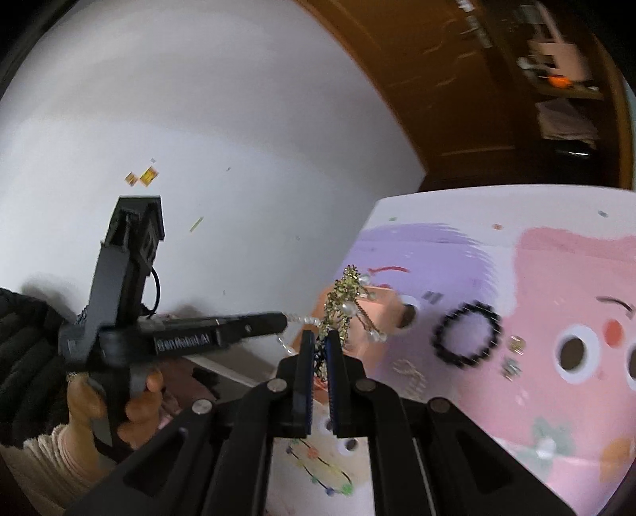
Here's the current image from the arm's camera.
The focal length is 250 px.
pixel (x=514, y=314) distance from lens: 9 in
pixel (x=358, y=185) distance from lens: 46 in
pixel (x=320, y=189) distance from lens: 41 in
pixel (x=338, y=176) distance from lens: 43 in
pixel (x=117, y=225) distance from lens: 4 in
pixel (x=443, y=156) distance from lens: 53 in
